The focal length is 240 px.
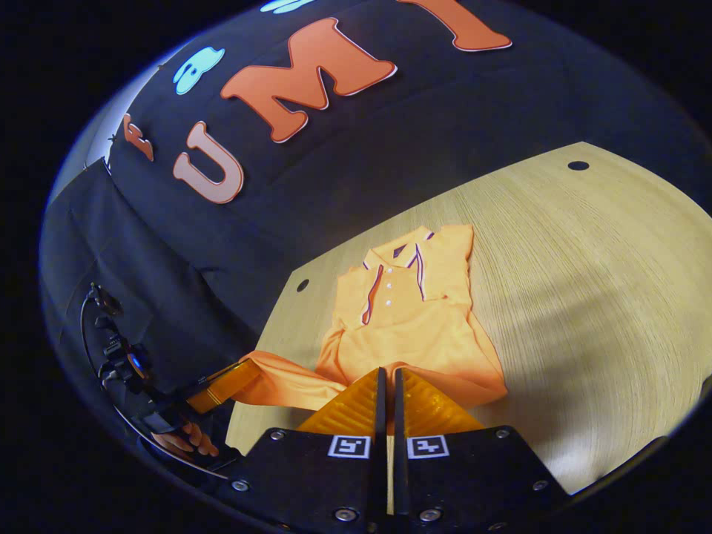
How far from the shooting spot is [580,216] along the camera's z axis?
24.2cm

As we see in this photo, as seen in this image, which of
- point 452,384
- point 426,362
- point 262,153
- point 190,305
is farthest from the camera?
point 190,305

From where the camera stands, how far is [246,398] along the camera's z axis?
9.15 inches

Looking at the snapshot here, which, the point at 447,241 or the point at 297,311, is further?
the point at 297,311

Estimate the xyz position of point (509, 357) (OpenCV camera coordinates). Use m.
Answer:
(0.164, 0.112, 0.202)

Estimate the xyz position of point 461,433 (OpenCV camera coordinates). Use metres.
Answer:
(0.036, 0.070, 0.060)

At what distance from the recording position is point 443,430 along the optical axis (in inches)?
2.79

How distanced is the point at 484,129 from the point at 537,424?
0.628 m

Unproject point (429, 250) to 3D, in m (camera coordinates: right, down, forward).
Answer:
(0.132, -0.035, 0.415)

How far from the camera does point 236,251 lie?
792 mm

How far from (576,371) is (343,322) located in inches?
14.40

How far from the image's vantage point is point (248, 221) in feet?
2.364

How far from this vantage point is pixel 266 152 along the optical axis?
1.717 ft

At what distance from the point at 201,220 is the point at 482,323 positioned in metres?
0.888

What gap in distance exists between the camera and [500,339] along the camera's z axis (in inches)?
8.86

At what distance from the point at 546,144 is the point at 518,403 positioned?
0.664m

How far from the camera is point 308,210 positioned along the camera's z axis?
66.7cm

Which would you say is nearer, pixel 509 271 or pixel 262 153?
pixel 509 271

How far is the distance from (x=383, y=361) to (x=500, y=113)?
0.633m

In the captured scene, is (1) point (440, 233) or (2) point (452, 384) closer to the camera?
(2) point (452, 384)

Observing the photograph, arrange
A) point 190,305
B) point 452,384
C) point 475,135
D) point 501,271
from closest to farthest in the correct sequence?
1. point 452,384
2. point 501,271
3. point 475,135
4. point 190,305

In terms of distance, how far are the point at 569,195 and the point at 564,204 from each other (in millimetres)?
34

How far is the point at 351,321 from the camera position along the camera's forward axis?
0.401 meters
